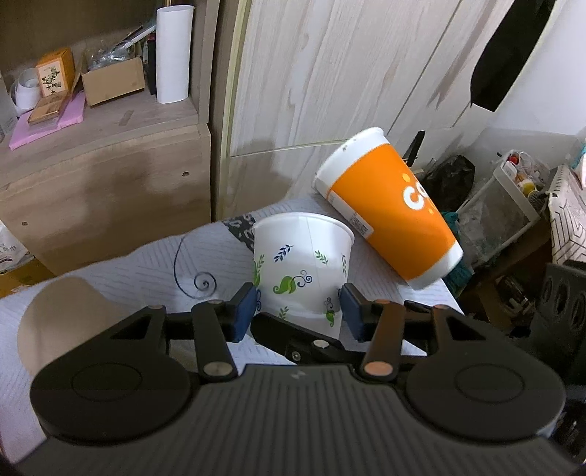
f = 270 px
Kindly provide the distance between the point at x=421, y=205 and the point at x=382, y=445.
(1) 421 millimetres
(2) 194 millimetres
2
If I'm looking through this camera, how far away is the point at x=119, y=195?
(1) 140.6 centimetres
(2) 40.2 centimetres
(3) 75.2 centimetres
2
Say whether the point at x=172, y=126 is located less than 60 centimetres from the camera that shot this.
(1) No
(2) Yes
2
